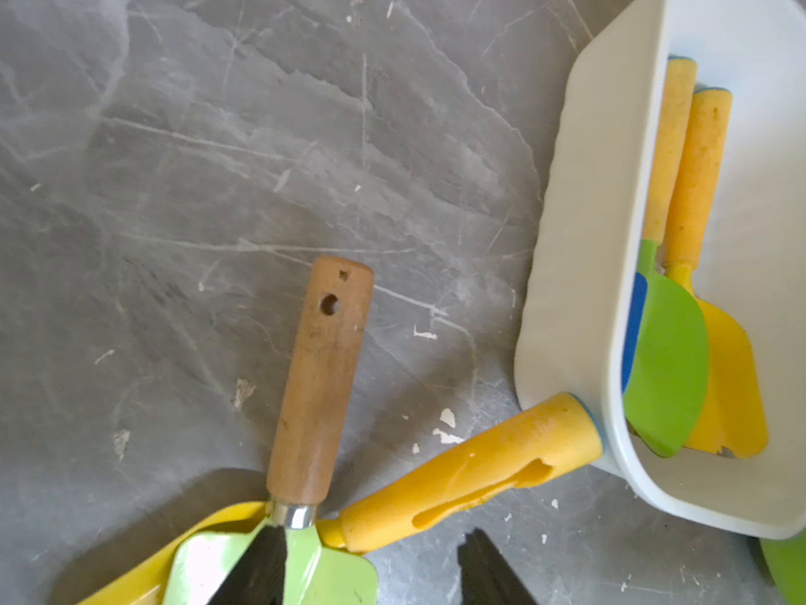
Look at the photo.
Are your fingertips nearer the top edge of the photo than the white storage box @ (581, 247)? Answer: No.
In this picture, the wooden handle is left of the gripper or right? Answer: Pretty sure it's left.
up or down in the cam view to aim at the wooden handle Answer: Direction: up.
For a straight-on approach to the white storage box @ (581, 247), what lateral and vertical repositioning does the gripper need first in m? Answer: You'd go 0.095 m to the right and 0.042 m up.
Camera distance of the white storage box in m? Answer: About 0.168 m from the camera.
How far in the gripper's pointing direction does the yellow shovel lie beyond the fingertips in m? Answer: Something like 0.042 m.
